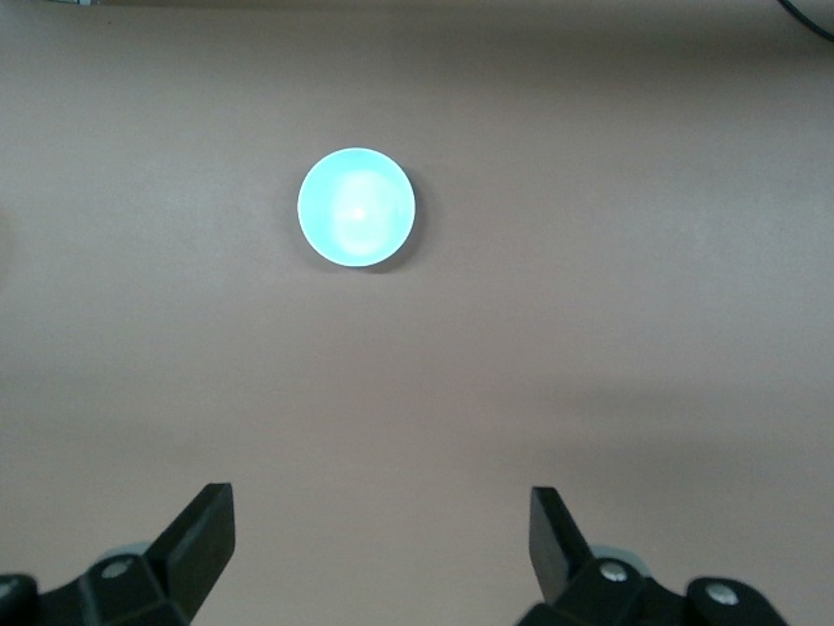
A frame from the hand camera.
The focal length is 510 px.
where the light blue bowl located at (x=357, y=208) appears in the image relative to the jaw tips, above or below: Above.
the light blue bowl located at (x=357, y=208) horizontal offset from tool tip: Left: 5 cm.
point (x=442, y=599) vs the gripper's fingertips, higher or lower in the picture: Lower.
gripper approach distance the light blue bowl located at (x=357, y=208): 41 cm.
